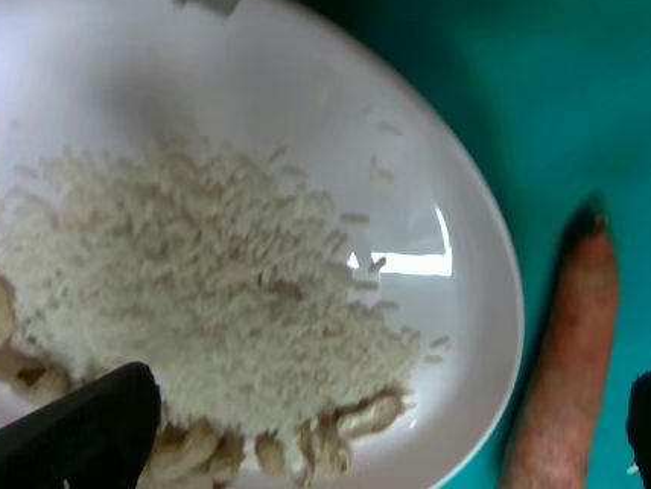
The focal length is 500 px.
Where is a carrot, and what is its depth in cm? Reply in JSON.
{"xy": [551, 444], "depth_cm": 14.2}
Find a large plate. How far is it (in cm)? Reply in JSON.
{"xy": [61, 60], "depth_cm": 11.0}
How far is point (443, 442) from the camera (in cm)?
14.9
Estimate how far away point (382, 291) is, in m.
0.14
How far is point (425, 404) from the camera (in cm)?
15.1
